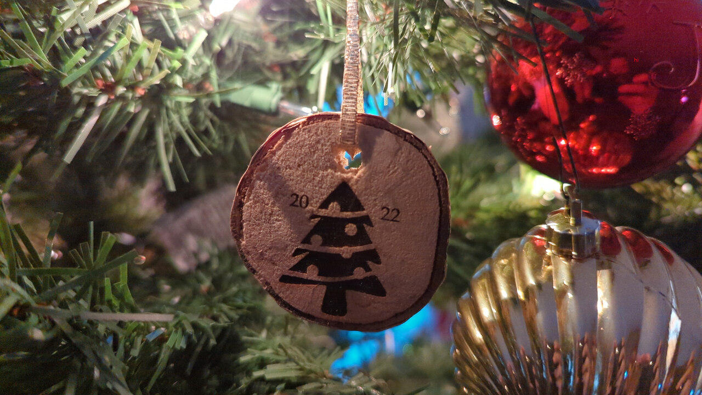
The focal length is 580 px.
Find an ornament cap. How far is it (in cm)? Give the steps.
Location: (572, 232)
Opposite edges: (549, 214), (596, 252)
Size in the image = √((596 − 549)² + (252 − 214)²) = 60 px
Physical size ≈ 1.8 cm
Depth = focal length × physical size ÷ size in the image = 580 × 1.8 ÷ 60 = 17.4 cm
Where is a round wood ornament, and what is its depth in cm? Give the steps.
Location: (343, 222)
Opposite edges: (253, 159), (438, 285)
Size in the image = √((438 − 253)² + (285 − 159)²) = 224 px
Physical size ≈ 7.1 cm
Depth = focal length × physical size ÷ size in the image = 580 × 7.1 ÷ 224 = 18.4 cm
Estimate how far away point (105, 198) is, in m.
0.265
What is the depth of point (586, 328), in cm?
16.2
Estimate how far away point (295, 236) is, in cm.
18.8
